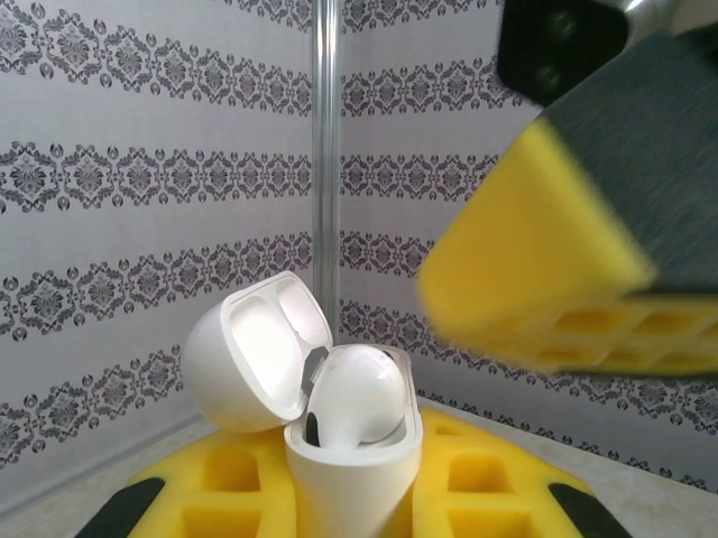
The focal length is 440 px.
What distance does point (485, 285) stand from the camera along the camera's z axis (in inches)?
2.96

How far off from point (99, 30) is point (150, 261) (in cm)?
26.9

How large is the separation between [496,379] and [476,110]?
0.409 meters

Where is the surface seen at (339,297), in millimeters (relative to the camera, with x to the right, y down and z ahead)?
(-23, 48, 850)

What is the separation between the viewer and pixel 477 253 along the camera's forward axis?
0.077m

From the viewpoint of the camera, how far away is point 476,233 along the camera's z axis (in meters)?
0.078

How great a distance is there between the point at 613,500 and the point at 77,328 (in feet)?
2.073

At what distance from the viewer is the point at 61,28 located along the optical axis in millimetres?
454

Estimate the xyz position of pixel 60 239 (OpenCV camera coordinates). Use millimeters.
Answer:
(-320, -37, 481)

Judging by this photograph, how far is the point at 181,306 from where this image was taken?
0.615m

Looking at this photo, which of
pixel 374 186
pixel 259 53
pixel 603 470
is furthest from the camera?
pixel 374 186

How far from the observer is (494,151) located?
630 mm

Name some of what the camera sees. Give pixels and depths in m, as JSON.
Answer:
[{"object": "white oval plastic charging case", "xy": [353, 476], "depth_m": 0.058}, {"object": "glossy white plastic earbud", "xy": [357, 395], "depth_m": 0.067}]

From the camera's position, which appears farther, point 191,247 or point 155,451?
point 191,247

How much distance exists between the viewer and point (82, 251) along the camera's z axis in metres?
0.501

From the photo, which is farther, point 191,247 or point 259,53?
point 259,53

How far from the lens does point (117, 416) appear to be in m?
0.559

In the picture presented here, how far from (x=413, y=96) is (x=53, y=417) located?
649 millimetres
